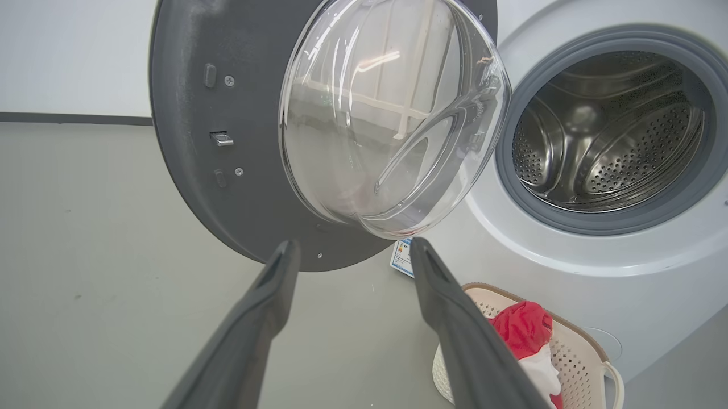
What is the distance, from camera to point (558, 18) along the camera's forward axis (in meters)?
0.418

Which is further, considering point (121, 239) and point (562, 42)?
point (121, 239)

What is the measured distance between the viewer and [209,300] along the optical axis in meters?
0.572

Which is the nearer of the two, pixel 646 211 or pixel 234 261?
pixel 646 211

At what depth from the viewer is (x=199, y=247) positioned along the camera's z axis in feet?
2.213

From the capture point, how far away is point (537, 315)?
51.3cm

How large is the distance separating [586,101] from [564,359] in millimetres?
663

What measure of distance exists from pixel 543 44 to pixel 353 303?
0.623 metres

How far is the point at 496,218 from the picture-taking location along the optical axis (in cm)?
60.8

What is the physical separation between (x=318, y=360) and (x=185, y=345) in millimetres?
248

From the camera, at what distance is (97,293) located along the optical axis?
1.739ft

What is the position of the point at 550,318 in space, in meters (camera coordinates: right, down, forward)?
(0.346, 0.192, 0.506)

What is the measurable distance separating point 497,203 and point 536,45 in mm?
297

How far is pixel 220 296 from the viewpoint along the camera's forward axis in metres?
0.584

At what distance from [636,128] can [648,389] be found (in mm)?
619

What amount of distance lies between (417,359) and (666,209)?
52.5cm

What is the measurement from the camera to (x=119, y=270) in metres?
0.579

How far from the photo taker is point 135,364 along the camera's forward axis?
450mm

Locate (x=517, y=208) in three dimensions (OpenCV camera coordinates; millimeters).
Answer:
(320, -17, 574)

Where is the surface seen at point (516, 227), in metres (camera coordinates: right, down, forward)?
(0.325, 0.023, 0.587)

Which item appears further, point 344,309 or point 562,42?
point 344,309
